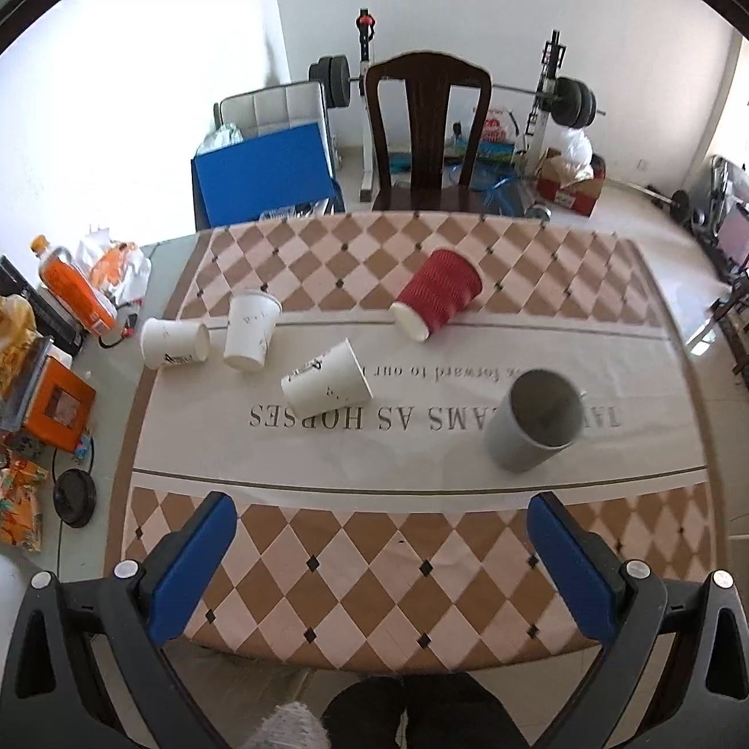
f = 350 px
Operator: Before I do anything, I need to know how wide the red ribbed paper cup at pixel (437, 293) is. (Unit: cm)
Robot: 7.4 cm
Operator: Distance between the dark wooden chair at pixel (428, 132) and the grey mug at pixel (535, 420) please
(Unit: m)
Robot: 1.102 m
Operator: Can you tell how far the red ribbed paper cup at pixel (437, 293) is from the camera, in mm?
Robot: 417 mm
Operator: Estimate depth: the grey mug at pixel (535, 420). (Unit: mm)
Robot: 371 mm
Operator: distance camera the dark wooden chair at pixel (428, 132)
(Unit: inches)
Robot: 38.3 in
